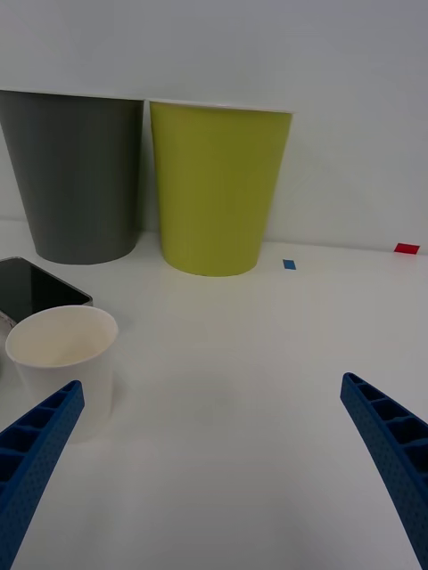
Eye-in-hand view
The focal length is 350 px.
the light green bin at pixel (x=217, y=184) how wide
6.5 inches
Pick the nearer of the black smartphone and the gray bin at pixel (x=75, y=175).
The black smartphone
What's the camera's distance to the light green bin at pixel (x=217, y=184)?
17.6 inches
